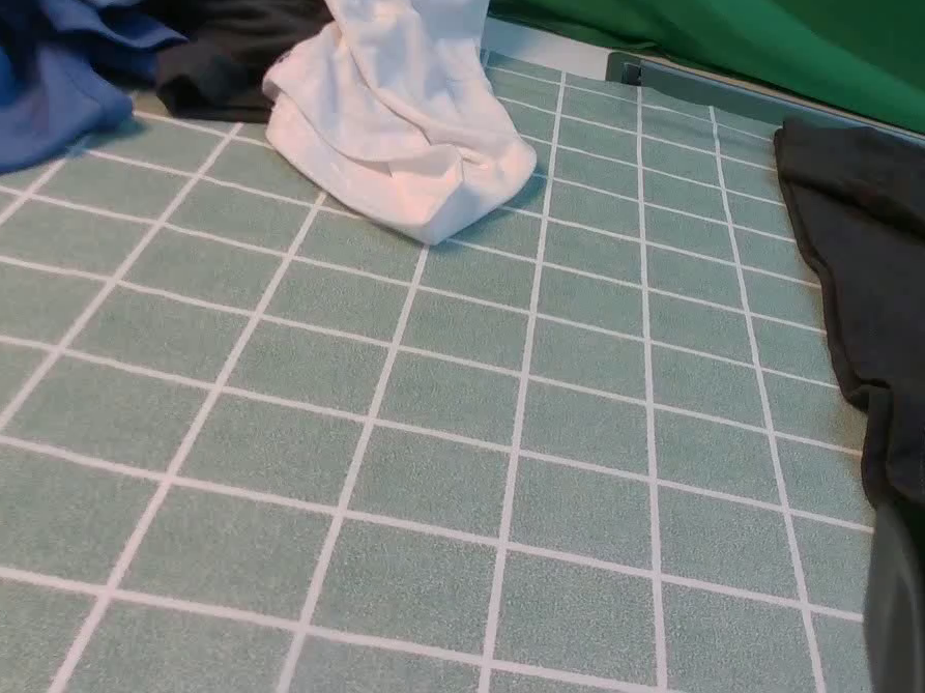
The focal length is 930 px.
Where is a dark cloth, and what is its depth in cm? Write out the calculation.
Pixel: (248, 10)
Opposite edges: (156, 71), (330, 18)
Size in the image = √((330 - 156)² + (71 - 18)²) = 182 px
Real size ≈ 8.6 cm
Depth = focal length · real size / size in the image = 930 · 8.6 / 182 = 43.9 cm
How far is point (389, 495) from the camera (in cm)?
28.9
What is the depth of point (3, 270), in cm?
32.2
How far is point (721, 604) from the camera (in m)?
0.290
